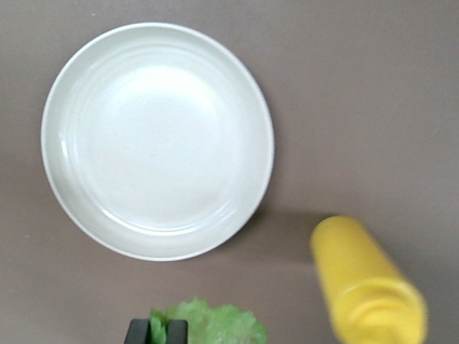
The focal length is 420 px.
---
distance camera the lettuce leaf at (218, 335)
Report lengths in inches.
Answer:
6 in
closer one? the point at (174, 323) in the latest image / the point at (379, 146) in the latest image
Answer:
the point at (174, 323) in the latest image
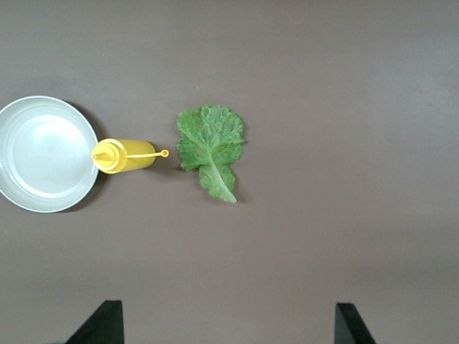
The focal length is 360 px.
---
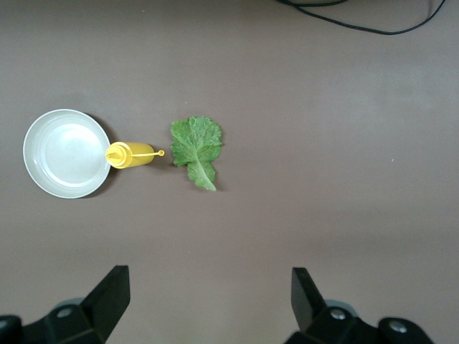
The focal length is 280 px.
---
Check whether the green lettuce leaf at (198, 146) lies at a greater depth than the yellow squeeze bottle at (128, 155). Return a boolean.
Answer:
true
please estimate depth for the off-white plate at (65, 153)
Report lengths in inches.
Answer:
25 in
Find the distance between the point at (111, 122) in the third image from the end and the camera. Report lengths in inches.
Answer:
14 in
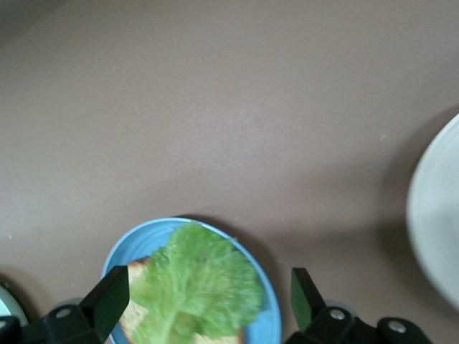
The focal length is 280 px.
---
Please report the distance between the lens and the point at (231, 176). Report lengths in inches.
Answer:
11 in
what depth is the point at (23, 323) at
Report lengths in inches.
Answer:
15 in
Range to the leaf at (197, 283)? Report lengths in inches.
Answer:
10 in
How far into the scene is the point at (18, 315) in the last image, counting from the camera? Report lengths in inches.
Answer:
14 in
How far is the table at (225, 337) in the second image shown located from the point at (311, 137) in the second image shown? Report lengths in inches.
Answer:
16 in
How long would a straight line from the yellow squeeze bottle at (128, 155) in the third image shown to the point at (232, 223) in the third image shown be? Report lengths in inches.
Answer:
11 in
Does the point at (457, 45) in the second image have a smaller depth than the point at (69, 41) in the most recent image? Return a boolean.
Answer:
false
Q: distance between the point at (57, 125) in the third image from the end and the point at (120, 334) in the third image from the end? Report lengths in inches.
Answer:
23 in
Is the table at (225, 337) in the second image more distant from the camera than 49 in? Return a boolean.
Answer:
false
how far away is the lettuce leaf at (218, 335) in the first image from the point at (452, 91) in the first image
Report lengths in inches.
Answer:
11 in
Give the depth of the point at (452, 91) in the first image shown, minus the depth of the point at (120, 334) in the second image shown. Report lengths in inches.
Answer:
7 in
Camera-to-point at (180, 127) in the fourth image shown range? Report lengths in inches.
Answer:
11 in
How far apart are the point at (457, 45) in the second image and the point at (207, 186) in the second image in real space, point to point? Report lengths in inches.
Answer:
19 in
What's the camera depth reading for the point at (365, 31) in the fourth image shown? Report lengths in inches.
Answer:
9 in
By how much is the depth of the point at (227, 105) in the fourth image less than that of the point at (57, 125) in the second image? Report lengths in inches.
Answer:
15 in
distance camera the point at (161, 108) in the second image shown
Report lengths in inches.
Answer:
25 in
